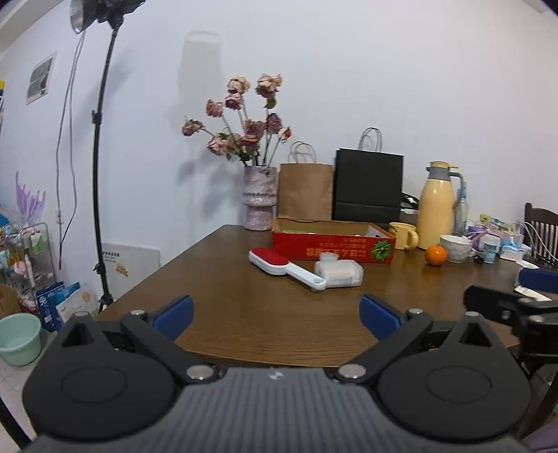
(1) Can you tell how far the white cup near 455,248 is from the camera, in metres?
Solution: 0.64
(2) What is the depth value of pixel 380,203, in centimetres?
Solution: 90
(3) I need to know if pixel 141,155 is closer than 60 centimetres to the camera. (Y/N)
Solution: N
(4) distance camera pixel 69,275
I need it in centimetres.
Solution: 128
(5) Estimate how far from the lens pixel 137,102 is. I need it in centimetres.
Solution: 103
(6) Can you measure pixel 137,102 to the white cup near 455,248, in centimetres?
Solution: 145
